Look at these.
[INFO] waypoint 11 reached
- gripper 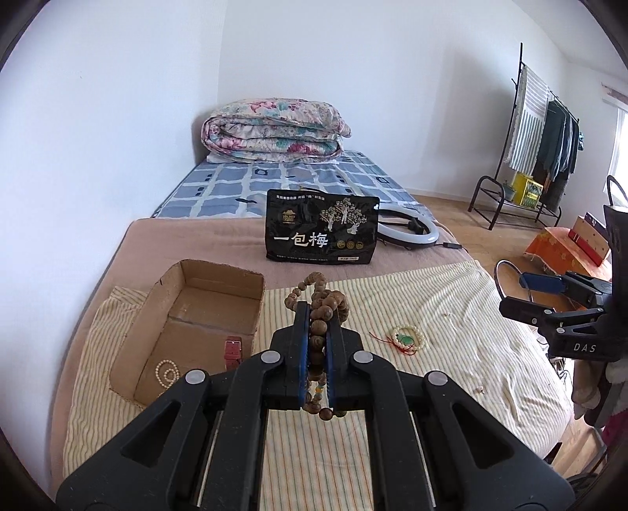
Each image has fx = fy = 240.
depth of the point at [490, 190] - 169.5 centimetres
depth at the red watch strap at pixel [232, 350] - 27.0 centimetres
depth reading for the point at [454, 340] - 37.6 centimetres
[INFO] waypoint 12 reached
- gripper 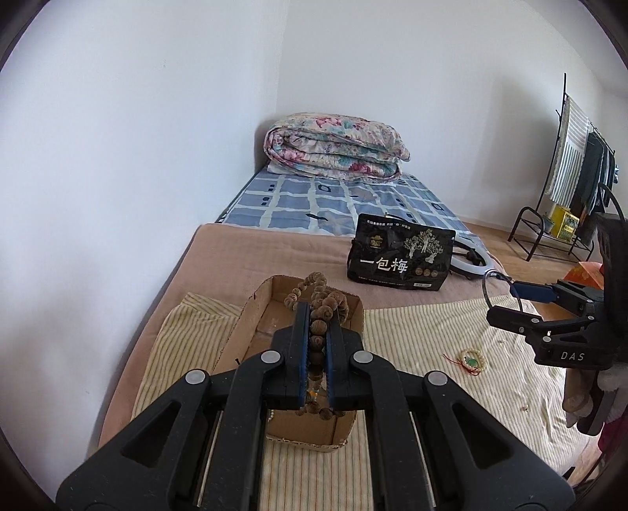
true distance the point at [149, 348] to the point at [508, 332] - 74.0 centimetres
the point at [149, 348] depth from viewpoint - 30.5 centimetres
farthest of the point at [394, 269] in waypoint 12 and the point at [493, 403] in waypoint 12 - The point at [394, 269] in waypoint 12
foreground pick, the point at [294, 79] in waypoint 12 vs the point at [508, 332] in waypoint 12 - The point at [508, 332] in waypoint 12
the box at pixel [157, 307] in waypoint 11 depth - 31.7 centimetres
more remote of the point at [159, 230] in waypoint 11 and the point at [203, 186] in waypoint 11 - The point at [203, 186] in waypoint 11
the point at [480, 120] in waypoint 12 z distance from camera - 137.1 centimetres
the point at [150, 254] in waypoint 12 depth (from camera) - 39.0 centimetres
